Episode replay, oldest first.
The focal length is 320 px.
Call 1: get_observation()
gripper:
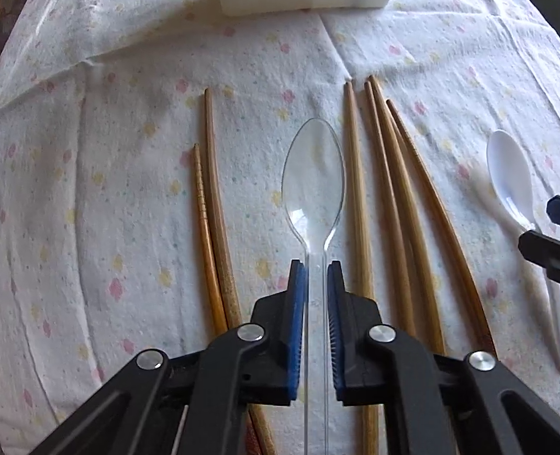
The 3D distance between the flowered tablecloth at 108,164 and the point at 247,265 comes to 101 mm.
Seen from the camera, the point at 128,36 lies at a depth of 191 mm.
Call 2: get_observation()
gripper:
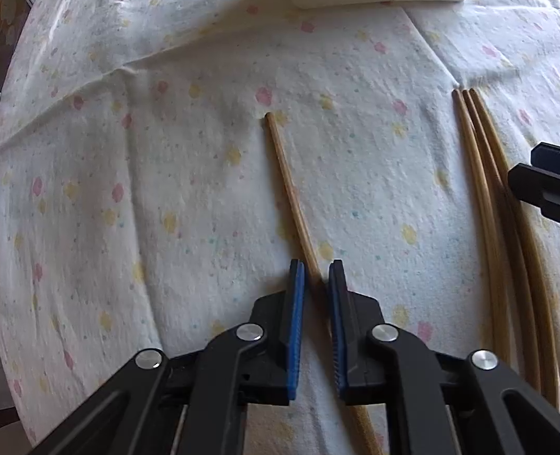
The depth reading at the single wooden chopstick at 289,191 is 138 mm.
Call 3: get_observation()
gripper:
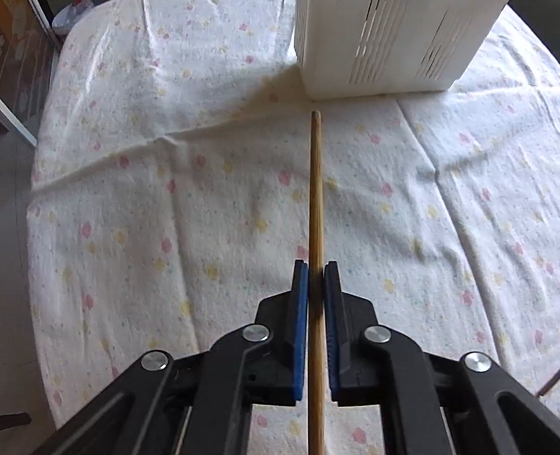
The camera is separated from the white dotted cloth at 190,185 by 206 mm.
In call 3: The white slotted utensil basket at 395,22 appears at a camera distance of 156 mm.
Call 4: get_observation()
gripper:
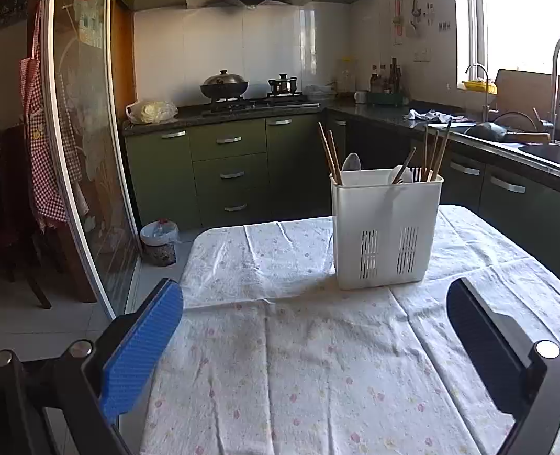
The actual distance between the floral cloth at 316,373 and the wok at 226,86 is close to 1916 mm.
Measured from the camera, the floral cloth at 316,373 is 322 mm away.
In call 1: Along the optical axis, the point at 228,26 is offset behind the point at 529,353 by 51 mm.
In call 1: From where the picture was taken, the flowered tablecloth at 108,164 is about 167 mm away.
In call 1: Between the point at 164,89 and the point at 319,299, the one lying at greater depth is the point at 164,89.
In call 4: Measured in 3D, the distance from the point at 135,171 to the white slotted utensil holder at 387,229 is 1780 mm.
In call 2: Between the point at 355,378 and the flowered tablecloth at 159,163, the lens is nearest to the point at 355,378.
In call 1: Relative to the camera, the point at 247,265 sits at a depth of 156 mm.
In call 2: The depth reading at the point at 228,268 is 135 mm.
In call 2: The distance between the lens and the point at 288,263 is 133 mm.
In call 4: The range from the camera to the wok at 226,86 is 1884 mm.
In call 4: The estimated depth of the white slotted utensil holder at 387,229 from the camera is 401 mm.
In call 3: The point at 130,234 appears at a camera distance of 196 mm.
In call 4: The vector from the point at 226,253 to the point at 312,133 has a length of 1587 mm.
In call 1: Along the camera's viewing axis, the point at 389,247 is 157 mm out.
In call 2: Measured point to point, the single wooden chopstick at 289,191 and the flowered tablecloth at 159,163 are 65 mm apart.
